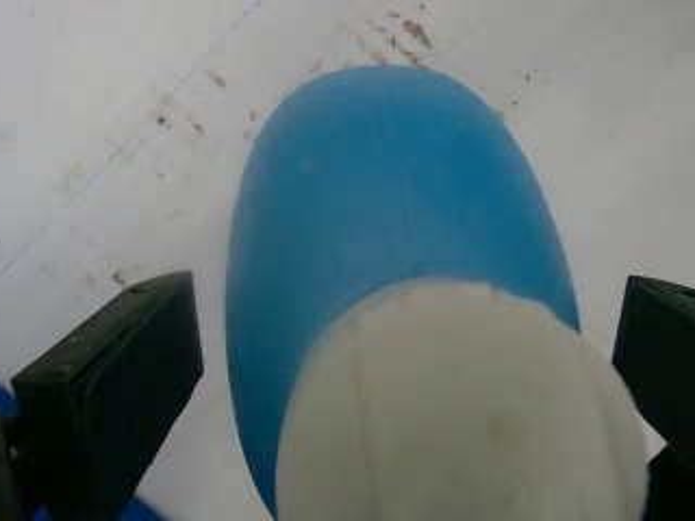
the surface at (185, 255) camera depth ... 22.3 centimetres
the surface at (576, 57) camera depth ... 22.2 centimetres
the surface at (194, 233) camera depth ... 22.2 centimetres
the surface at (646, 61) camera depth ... 22.4 centimetres
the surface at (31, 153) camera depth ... 21.7 centimetres
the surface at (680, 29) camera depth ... 22.3 centimetres
